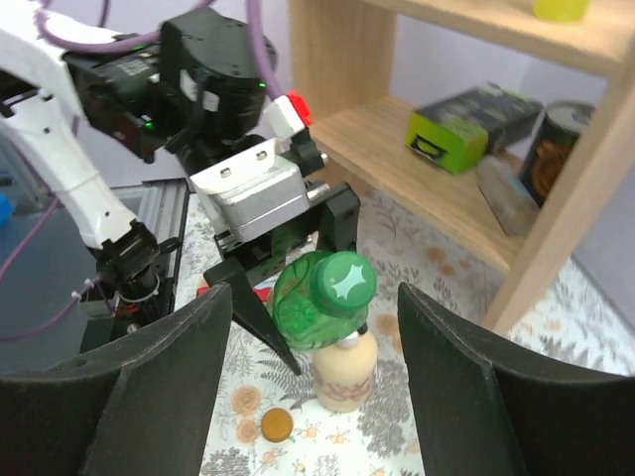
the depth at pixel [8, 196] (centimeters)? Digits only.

83.2

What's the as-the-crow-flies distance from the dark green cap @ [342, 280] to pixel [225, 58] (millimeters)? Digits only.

145

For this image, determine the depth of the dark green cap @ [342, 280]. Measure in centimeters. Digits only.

18.3

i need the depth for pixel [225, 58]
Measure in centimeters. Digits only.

22.3

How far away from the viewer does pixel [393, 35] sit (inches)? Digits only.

24.3

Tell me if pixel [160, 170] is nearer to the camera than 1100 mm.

Yep.

